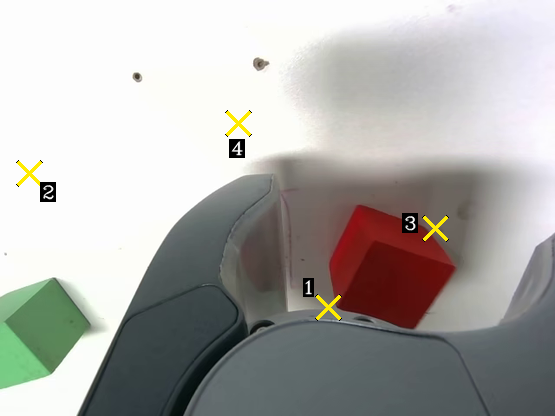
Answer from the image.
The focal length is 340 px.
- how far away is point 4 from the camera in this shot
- 6.5 inches
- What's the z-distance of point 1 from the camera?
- 8.1 inches
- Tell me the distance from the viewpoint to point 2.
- 7.1 inches
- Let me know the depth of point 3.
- 7.1 inches
